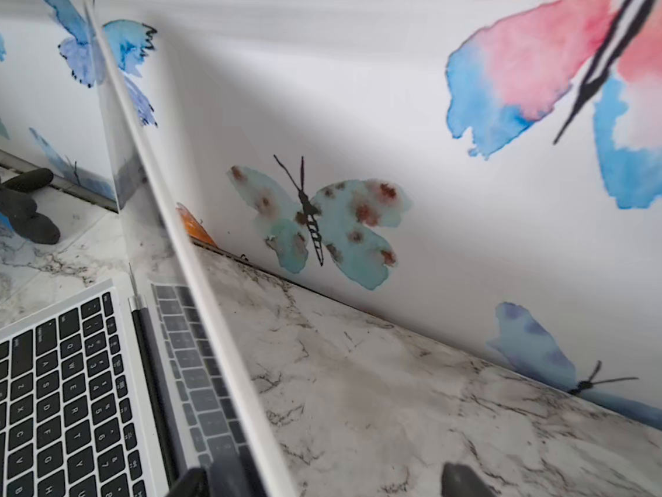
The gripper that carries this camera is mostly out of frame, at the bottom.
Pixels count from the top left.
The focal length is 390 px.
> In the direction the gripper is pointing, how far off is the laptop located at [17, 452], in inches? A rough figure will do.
Something like 5 in.
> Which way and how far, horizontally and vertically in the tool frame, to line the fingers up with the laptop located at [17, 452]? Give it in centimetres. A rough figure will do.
Go 20 cm left and 13 cm down.
